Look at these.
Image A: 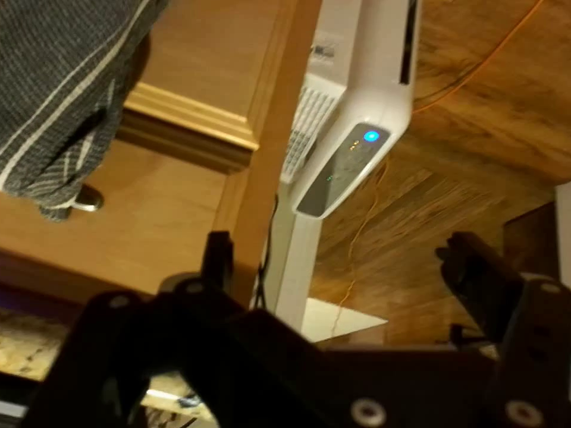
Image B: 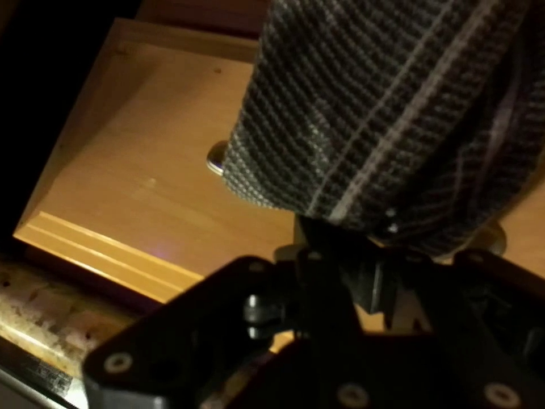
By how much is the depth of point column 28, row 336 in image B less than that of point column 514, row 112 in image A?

42.5 in.

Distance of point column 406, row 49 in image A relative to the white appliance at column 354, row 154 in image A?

7.7 in.

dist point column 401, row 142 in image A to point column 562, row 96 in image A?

17.8 in.

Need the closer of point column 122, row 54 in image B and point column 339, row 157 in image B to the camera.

Point column 339, row 157 in image B.

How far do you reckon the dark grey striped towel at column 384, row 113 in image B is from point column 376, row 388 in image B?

3.3 in.

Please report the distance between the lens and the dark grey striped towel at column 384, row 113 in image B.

5.1 in.

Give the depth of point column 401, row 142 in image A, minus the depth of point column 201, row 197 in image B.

51.0 in.

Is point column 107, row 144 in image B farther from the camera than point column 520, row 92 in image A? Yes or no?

No.

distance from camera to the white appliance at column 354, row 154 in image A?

30.7 in.

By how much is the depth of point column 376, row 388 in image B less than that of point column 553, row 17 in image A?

36.6 in.

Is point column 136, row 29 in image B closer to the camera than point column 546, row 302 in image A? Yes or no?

No.

